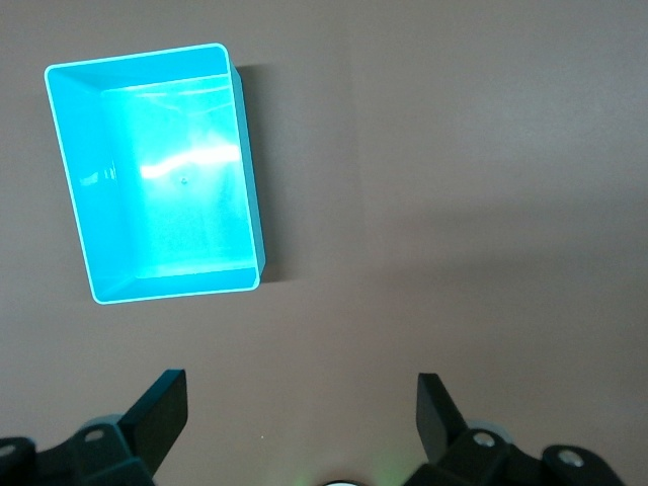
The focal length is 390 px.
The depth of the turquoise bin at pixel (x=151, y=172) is 618 mm.
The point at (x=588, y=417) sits 669 mm from the camera.
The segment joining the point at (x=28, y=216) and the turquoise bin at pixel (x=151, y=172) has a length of 219 mm.
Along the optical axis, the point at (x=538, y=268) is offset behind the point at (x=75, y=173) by 91 mm.
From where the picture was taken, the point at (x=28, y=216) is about 633 mm away.
